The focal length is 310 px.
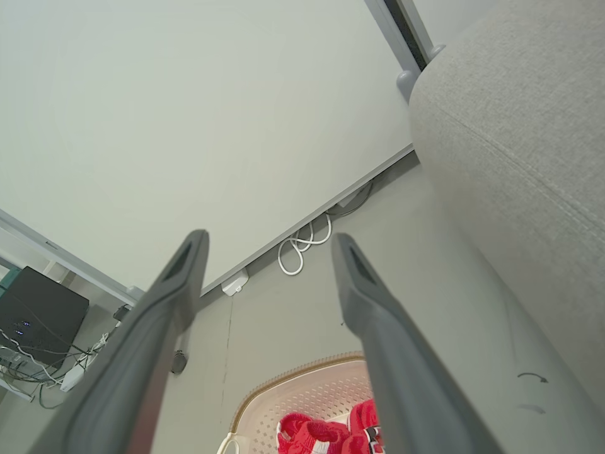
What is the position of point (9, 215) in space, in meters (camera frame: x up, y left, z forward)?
(0.030, 0.762, 0.713)

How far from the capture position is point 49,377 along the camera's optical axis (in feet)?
4.685

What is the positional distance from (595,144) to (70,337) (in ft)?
7.204

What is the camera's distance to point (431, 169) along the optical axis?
42.7 centimetres

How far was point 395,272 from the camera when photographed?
67.1 centimetres

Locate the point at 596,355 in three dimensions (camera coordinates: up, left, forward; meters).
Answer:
(-0.085, -0.192, 0.209)

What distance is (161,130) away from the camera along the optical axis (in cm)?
65.7

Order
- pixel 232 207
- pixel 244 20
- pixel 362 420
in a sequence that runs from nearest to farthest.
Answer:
pixel 362 420, pixel 244 20, pixel 232 207

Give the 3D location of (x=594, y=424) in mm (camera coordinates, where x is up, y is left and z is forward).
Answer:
(-228, -339, 363)

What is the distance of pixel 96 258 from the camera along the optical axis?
835 millimetres

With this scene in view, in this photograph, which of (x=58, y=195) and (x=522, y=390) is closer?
(x=522, y=390)

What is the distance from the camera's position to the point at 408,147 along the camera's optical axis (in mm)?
782

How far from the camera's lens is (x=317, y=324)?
27.86 inches

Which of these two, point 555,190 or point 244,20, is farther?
point 244,20

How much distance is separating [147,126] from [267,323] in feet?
1.837

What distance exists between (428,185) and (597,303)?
605mm

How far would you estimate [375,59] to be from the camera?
0.647 m

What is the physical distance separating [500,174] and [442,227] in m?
0.424

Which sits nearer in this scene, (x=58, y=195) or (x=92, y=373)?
(x=92, y=373)

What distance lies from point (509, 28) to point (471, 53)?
0.039 metres

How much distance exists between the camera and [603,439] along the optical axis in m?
0.351

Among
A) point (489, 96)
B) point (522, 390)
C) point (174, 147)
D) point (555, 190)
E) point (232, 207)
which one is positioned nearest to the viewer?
point (555, 190)

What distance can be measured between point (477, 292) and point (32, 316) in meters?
1.989
